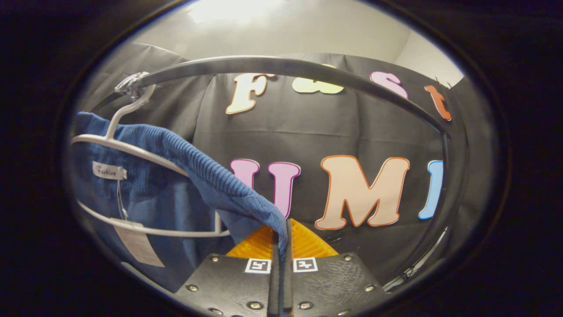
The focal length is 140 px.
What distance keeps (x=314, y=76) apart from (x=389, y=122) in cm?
54.3

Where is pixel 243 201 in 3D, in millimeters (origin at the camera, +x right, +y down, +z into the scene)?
(-31, 36, 105)

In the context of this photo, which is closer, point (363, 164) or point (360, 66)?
point (363, 164)

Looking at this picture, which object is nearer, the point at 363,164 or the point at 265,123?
the point at 363,164

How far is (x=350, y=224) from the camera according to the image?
0.414 meters

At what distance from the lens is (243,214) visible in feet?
0.391

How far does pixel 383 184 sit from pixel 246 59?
533 mm

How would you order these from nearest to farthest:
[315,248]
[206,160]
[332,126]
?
[315,248]
[206,160]
[332,126]

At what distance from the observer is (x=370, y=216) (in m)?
0.400

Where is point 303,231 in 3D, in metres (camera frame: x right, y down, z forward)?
(0.019, 0.069, 0.108)

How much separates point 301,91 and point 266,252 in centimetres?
65.1

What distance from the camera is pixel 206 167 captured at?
109mm

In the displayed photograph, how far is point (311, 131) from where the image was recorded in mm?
506

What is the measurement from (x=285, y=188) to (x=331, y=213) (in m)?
0.197

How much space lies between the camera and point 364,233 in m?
0.388

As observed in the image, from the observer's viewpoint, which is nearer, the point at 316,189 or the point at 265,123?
the point at 316,189

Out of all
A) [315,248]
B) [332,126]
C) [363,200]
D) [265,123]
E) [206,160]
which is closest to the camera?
[315,248]

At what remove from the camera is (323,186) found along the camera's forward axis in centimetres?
45.7

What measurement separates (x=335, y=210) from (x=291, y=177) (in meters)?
0.207

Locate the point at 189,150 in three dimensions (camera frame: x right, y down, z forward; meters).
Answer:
(-0.082, -0.011, 0.104)

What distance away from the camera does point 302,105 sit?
1.772ft

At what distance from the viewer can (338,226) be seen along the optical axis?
421mm

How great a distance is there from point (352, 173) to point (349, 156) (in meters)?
0.062
